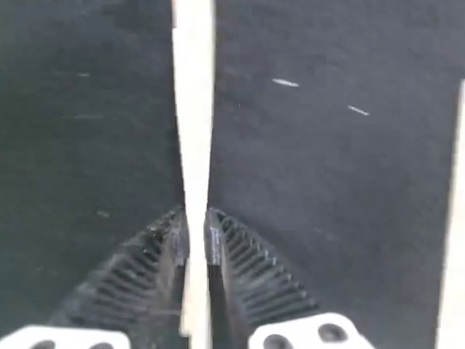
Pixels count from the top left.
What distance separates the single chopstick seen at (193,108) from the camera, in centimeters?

11.7 cm

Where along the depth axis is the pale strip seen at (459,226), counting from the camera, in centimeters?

13.2 cm

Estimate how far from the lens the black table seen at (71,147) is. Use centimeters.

11.8 cm

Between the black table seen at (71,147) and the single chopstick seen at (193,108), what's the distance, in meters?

0.043 m

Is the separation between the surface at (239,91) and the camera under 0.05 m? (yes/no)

no

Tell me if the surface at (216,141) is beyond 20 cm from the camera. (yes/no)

no

